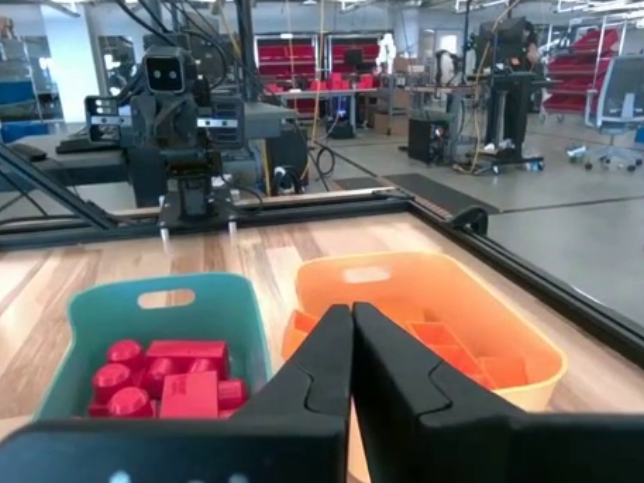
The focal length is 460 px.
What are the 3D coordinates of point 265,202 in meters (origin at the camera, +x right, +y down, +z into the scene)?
(-0.103, -0.071, 0.824)

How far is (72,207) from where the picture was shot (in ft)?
2.221

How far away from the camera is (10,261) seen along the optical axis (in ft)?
2.066

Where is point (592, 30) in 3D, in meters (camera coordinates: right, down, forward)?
(2.697, -2.112, 4.612)

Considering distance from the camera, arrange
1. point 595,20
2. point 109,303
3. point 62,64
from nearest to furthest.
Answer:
1. point 109,303
2. point 62,64
3. point 595,20

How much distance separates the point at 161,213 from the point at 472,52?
469.6 cm

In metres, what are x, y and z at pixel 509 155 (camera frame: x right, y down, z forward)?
(1.943, -0.893, 4.791)

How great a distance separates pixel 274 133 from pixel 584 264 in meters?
2.222

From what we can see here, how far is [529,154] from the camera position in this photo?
5.001 m

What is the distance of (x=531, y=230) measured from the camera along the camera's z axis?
3156 millimetres

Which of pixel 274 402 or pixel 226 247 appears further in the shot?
pixel 226 247

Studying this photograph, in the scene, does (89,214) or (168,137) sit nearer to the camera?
(168,137)

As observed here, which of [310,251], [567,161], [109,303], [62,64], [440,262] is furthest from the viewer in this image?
[567,161]

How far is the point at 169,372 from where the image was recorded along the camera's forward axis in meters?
0.341

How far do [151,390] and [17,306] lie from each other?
0.285m

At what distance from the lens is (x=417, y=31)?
16.196 feet

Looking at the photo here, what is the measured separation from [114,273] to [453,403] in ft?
1.973

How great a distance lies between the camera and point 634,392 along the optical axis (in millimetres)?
356

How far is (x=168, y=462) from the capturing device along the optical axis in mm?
34

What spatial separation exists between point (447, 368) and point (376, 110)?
538.1 centimetres

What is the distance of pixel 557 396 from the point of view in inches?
13.92

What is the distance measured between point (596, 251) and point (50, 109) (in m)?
4.683

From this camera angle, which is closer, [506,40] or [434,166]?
[506,40]
